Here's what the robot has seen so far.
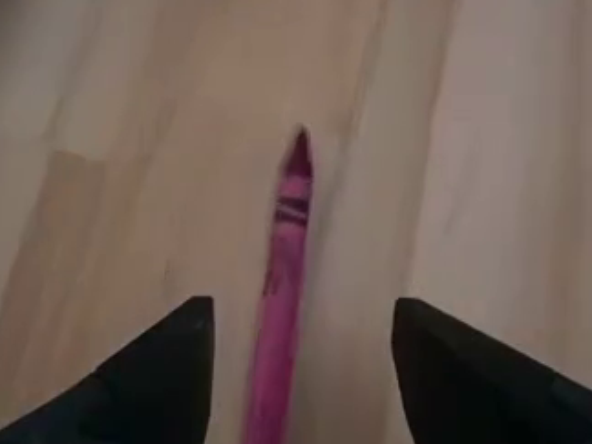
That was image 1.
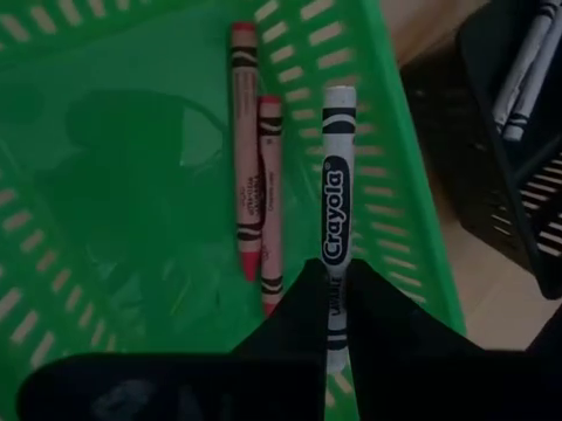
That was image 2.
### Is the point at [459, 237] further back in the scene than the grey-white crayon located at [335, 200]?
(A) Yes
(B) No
A

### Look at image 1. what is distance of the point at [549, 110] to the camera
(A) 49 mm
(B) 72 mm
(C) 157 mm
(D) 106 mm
C

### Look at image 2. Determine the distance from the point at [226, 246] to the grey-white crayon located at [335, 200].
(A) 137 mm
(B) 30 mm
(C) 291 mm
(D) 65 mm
D

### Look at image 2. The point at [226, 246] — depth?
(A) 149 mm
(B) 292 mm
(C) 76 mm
A

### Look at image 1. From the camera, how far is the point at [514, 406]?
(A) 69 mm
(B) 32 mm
A

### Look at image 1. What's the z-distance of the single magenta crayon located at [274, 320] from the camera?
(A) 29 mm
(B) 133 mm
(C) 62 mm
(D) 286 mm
B

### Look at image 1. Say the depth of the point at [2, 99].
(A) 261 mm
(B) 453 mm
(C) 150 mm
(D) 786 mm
C

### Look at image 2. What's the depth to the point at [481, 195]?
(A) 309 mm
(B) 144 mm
B

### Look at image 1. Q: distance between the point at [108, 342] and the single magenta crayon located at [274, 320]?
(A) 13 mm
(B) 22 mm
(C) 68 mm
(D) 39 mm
D

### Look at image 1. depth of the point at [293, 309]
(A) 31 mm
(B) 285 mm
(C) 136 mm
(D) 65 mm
C

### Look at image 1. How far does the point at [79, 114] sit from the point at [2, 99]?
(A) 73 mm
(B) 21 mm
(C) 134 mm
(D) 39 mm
B

